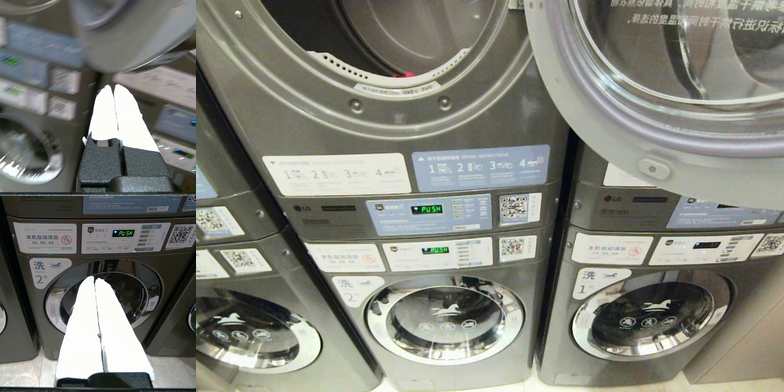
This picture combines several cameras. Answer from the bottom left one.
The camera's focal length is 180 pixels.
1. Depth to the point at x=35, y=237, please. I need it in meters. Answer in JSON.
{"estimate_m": 0.543}
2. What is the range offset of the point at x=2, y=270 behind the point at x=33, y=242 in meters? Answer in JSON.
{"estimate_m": 0.087}
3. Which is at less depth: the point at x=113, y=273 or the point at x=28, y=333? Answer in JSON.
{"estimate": "point at x=113, y=273"}
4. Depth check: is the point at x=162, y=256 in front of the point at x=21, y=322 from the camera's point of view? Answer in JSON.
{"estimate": true}
